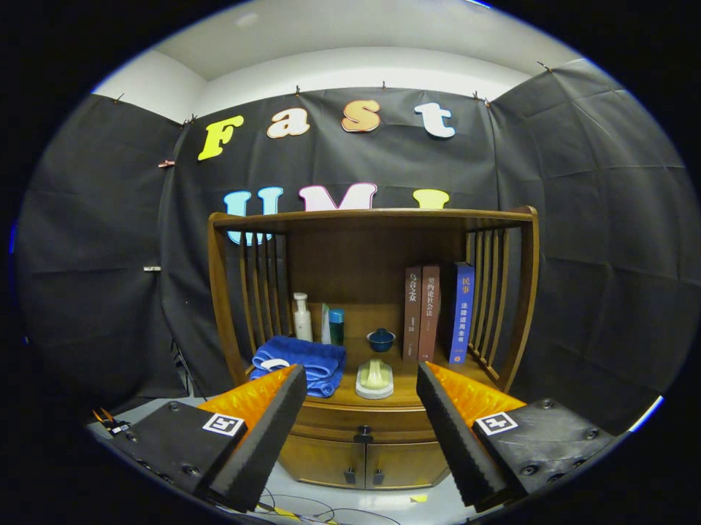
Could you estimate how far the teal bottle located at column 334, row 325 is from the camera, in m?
0.579

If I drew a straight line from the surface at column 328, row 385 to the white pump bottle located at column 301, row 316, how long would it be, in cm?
24.0

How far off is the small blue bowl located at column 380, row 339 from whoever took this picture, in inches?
22.9

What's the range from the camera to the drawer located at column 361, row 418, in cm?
33.6

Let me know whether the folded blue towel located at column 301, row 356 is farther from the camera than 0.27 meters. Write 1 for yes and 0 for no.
1

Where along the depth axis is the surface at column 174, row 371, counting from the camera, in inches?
39.2

